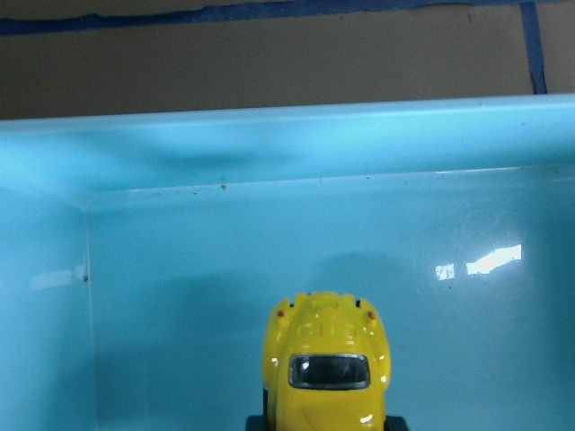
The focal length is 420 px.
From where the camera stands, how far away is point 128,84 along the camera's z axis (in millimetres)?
233

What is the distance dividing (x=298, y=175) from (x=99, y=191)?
10.9cm

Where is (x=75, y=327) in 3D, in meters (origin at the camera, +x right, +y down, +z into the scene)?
(-0.108, 0.057, 0.210)

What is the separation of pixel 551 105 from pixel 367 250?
11.9 cm

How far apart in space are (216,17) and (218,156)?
0.110m

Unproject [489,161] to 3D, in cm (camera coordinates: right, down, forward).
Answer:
(10.8, -2.8, 22.3)

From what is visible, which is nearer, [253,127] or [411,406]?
[253,127]

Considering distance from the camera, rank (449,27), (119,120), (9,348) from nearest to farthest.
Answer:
(119,120) < (9,348) < (449,27)

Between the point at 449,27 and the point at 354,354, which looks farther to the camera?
the point at 449,27

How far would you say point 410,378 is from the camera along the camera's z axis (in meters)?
0.232

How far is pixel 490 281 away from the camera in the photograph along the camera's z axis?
0.239 m

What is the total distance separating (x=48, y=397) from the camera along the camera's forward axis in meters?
0.187

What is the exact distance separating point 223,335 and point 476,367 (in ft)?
0.473

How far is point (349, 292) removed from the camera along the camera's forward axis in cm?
23.3

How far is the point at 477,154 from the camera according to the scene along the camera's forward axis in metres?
0.206

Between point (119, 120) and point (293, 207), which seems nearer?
point (119, 120)

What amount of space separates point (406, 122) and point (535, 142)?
8.5cm

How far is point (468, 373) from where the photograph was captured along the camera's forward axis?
23.5 centimetres

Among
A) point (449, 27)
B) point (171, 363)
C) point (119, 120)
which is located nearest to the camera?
point (119, 120)

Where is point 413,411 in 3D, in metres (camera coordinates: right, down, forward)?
(0.070, 0.110, 0.231)

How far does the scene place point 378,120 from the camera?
140mm

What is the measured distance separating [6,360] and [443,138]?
0.646 ft

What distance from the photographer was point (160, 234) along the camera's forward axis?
0.747 feet
